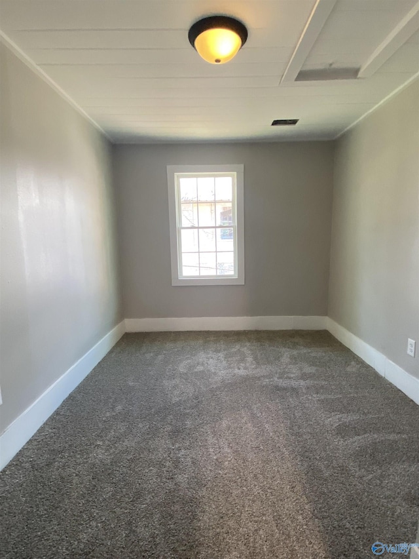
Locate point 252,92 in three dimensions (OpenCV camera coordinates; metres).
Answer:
(0.34, -1.46, 2.26)

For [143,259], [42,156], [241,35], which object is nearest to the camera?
[241,35]

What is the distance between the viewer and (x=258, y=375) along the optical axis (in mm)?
2561

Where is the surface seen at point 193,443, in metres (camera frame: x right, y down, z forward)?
(-0.10, 0.98, 1.73)

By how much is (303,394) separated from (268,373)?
413mm

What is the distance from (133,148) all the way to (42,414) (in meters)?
2.97

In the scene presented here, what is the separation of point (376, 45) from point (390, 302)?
5.98 ft

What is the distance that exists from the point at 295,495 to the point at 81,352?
201 centimetres

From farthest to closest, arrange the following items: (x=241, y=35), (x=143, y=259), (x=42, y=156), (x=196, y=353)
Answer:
(x=143, y=259)
(x=196, y=353)
(x=42, y=156)
(x=241, y=35)

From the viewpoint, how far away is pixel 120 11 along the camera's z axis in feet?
4.69

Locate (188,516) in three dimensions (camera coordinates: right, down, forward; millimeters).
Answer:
(-93, 1038, 1270)

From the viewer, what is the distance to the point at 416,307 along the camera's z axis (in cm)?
213

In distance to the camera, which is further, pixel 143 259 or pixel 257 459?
pixel 143 259

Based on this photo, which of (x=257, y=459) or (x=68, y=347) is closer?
(x=257, y=459)

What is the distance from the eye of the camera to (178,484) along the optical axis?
1.44m

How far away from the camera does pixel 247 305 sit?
378 centimetres

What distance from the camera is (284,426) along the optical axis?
6.11ft

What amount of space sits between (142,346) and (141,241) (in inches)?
51.4

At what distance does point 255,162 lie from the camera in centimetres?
355

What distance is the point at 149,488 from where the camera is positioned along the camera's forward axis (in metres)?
1.41

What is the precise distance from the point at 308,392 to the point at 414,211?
5.17 feet

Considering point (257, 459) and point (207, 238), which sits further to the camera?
point (207, 238)

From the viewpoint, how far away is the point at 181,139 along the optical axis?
342 cm
